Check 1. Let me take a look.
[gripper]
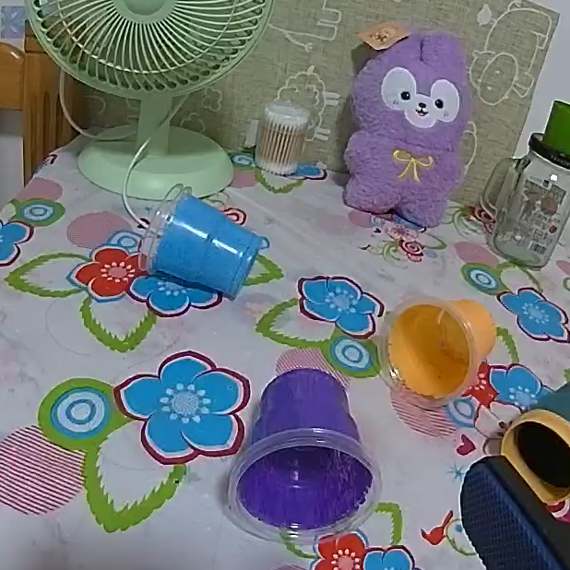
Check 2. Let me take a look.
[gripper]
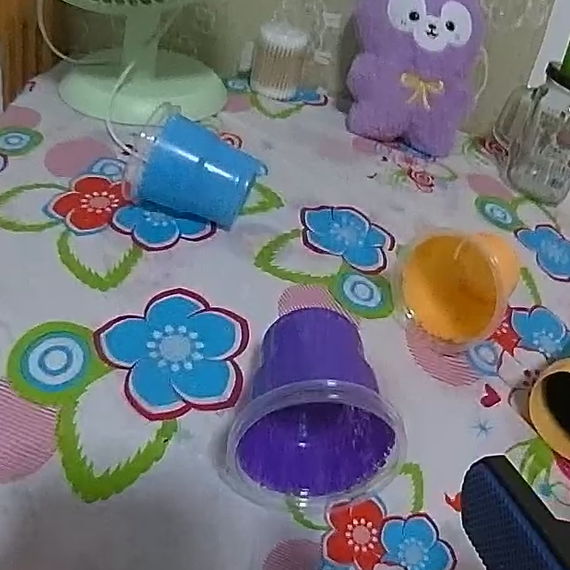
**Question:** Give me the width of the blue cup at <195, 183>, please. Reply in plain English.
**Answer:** Probably around 3.4 inches.

